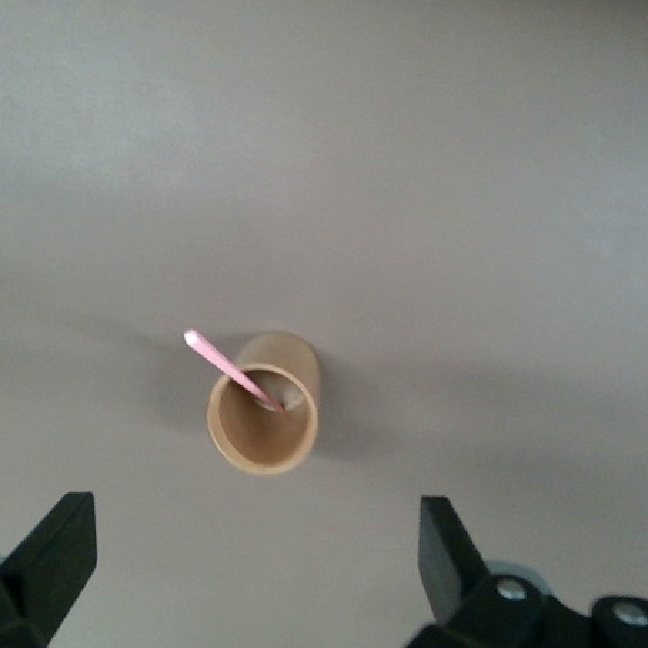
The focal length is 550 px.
The axial distance from the jaws to the tan cup is 28 centimetres.
